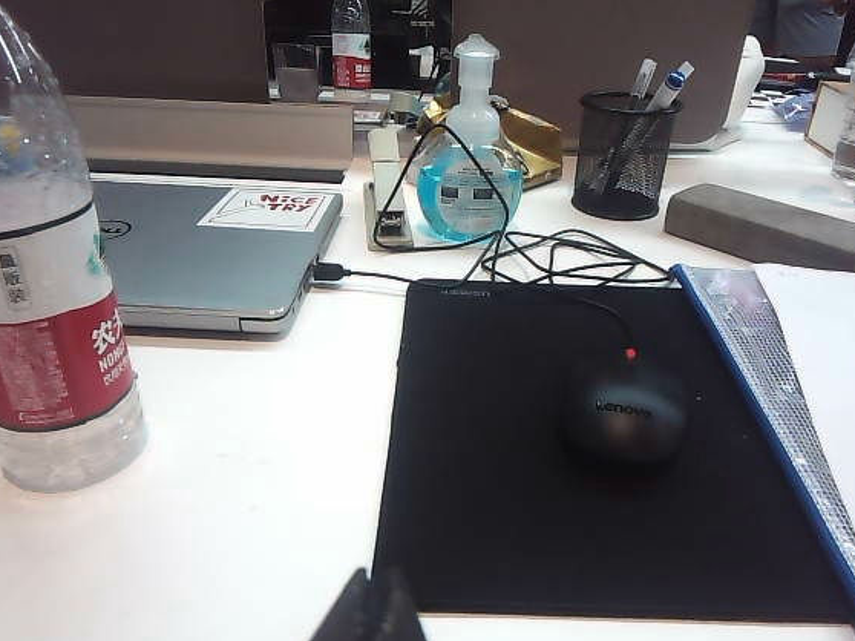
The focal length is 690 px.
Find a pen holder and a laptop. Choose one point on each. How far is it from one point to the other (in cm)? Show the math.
Pen holder: pixel (624, 152), depth: about 62.9 cm
Laptop: pixel (209, 244), depth: about 51.0 cm
Offset across the image: about 34.8 cm
Depth offset = 62.9 - 51.0 = 11.9 cm
Straight-line distance = sqrt(offset across the image^2 + depth offset^2) = sqrt(34.8^2 + 11.9^2) = 36.8 cm
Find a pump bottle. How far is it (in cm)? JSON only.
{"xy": [471, 177], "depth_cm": 55.5}
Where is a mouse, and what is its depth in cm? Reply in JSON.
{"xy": [624, 407], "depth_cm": 33.4}
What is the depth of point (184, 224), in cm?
54.1
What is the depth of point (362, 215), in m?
0.63
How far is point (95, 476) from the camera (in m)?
0.32
